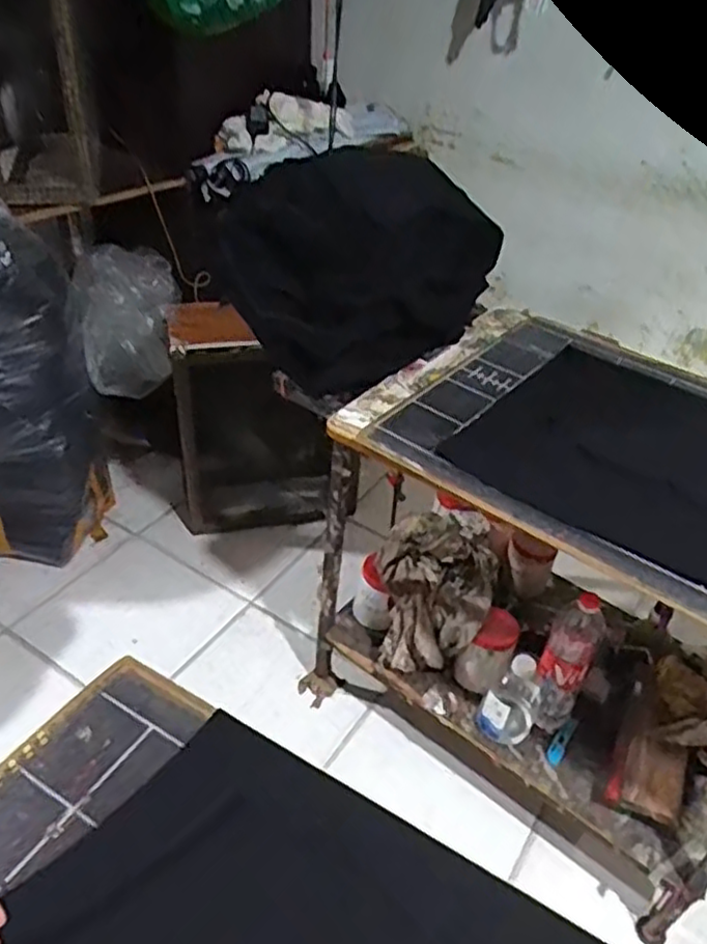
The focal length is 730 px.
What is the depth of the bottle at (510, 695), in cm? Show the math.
Endpoints: (536, 661), (482, 732)
Real span ≈ 16.2 cm
Span in pixels = √((536 - 482)² + (732 - 661)²) = 89 px
Depth = focal length × real span / span in pixels = 730 × 16.2 / 89 = 132.9 cm
